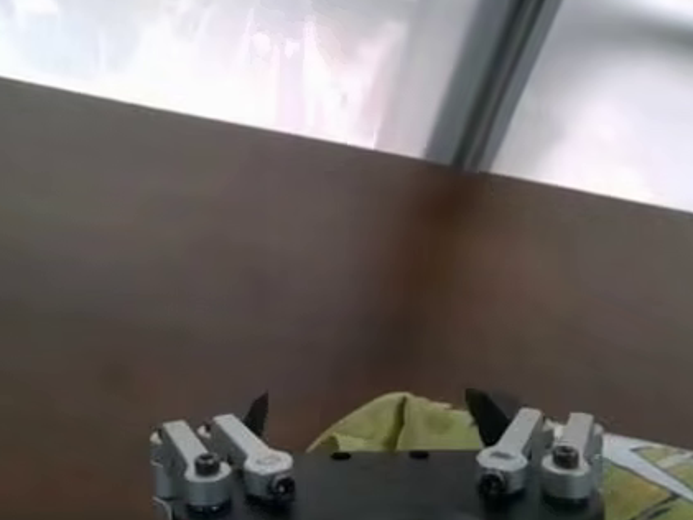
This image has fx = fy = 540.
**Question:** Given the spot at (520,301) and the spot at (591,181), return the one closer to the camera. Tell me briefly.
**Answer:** The spot at (520,301), it seems.

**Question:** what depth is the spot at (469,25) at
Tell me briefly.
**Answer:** I'd say 62.8 centimeters.

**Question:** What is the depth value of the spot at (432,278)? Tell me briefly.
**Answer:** Approximately 38.1 centimeters.

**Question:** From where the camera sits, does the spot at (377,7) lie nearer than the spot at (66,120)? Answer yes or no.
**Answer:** No.

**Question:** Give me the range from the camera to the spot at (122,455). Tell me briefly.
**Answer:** It's about 23.9 centimeters away.

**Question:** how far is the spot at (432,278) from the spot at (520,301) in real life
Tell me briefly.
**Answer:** Roughly 6.5 centimeters.

